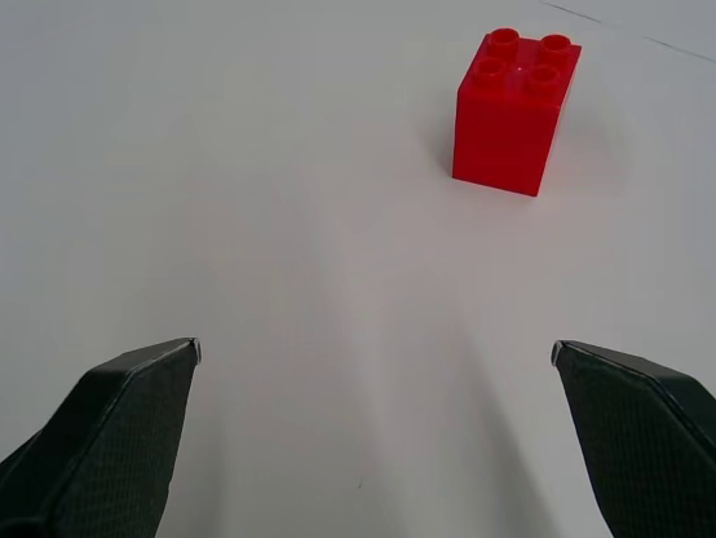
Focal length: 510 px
is the red cube thinner than 2 centimetres across
Answer: No
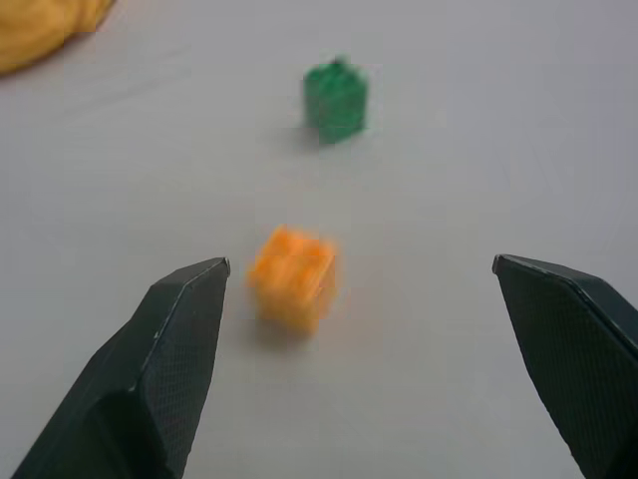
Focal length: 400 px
is the green cube near <337, 101> thinner than 3 centimetres across
Answer: No
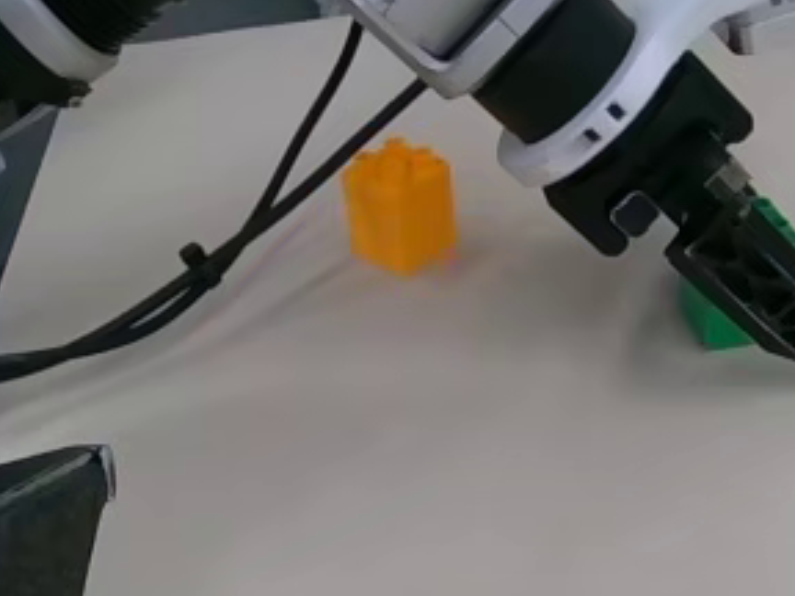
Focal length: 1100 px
is the orange cube thinner than 1.8 centimetres across
Answer: No
